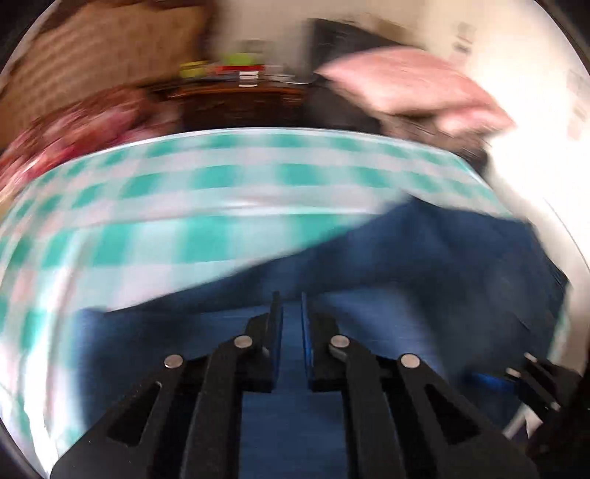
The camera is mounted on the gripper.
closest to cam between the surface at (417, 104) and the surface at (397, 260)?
surface at (397, 260)
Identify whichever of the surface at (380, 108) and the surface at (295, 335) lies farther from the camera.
surface at (380, 108)
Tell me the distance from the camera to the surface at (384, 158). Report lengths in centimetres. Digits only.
37.8
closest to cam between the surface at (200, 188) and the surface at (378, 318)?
surface at (378, 318)
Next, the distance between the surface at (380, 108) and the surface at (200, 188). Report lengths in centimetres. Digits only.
60.3
